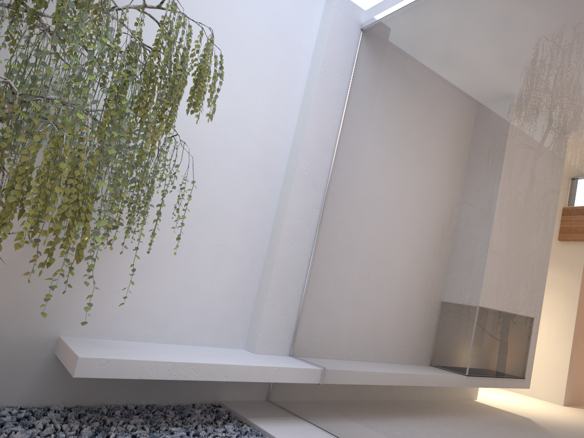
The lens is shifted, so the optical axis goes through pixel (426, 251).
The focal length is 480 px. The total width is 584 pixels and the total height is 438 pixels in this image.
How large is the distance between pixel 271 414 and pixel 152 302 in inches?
44.5

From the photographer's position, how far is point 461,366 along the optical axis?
8.29 feet

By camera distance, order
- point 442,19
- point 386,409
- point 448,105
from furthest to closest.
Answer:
1. point 442,19
2. point 448,105
3. point 386,409

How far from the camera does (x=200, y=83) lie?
2310 mm

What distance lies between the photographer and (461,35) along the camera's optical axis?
10.3 feet

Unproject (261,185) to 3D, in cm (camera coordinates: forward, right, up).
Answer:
(374, -130, 51)

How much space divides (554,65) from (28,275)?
3.18 m

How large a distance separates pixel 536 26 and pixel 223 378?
8.97 feet

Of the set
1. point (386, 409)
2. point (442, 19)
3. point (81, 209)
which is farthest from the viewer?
point (442, 19)

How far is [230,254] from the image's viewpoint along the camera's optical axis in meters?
3.59

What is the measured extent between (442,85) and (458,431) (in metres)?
2.14

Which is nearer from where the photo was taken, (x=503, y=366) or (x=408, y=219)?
(x=503, y=366)

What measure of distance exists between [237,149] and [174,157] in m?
0.45

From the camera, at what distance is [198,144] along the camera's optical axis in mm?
3404

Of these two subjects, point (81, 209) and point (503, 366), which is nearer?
point (81, 209)

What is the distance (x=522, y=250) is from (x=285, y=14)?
2.87 m

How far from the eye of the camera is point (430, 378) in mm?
2662

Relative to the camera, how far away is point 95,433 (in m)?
2.60

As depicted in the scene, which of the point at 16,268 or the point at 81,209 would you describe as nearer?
the point at 81,209

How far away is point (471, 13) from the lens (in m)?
3.12

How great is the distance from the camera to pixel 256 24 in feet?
12.0

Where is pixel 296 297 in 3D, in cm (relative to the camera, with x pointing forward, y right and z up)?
(378, -102, -36)

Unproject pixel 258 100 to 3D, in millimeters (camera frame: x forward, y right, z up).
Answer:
(3696, -1324, 1162)
